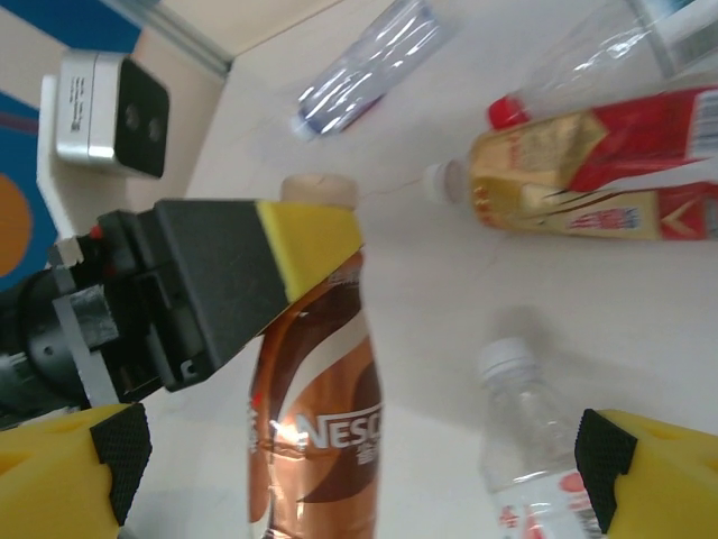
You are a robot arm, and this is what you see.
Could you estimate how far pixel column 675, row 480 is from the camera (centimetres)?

6.7 cm

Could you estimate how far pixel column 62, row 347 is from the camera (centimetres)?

16.0 cm

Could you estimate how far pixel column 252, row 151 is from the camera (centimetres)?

60.7 cm

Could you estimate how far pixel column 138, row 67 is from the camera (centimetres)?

16.7 cm

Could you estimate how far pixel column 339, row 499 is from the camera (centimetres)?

16.1 cm

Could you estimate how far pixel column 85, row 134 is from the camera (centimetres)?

15.7 cm

